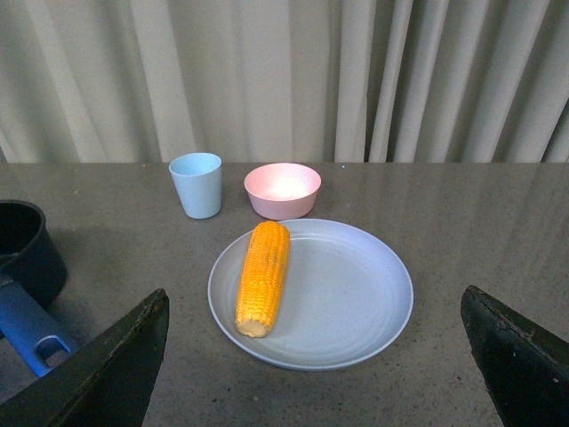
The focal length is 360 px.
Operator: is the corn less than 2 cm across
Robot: No.
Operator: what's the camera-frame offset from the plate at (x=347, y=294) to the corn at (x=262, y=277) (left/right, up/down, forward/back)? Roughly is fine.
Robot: 10 cm to the left, 3 cm up and 3 cm back.
